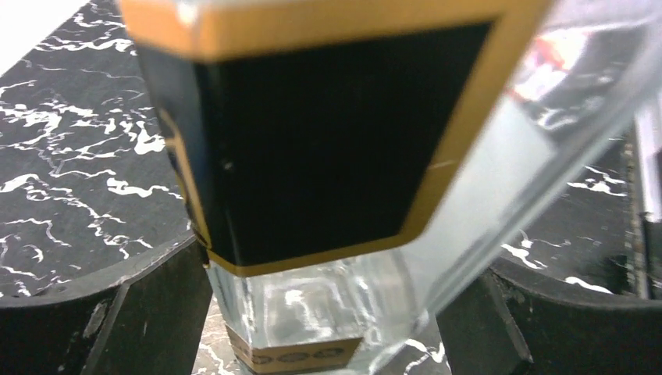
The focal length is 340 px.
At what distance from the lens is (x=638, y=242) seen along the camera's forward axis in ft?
0.76

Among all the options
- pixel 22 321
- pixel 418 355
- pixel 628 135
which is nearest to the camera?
pixel 22 321

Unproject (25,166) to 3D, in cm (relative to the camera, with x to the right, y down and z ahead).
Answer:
(-31.1, -2.6, 34.7)

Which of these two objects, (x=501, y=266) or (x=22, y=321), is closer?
(x=22, y=321)

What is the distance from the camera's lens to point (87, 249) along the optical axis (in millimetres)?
284

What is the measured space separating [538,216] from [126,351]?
27.1 cm

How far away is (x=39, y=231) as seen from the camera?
0.30 m

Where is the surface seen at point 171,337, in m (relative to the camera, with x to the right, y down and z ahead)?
(-0.047, 0.045, 0.103)

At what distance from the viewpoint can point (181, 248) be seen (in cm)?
11.2

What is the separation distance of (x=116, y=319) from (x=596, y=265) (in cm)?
28.0

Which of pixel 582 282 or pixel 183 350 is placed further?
pixel 582 282

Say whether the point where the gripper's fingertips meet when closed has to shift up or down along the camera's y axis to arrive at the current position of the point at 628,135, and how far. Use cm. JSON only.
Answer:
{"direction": "up", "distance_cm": 6.4}

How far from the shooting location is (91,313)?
0.07 metres

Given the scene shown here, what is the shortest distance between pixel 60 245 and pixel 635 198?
46.5 cm

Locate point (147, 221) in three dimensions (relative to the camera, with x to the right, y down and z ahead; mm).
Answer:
(-153, 27, 291)

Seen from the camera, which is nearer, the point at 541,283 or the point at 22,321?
the point at 22,321

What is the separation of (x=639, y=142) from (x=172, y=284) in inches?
14.05

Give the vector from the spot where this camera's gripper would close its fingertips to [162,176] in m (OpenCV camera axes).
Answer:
(-0.150, -0.031, 0.167)

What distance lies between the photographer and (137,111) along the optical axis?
0.37 m

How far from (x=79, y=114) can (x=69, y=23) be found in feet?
0.73

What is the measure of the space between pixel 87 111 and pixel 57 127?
36 mm

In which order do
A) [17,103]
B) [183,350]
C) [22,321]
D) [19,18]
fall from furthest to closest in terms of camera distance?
[19,18], [17,103], [183,350], [22,321]

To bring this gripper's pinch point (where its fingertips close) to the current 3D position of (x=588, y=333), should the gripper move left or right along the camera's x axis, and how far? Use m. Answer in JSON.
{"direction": "right", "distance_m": 0.047}

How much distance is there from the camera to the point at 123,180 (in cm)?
32.0

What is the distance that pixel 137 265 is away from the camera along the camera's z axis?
96 millimetres

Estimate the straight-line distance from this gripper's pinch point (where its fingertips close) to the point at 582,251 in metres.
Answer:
0.20

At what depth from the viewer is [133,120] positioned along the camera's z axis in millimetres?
363
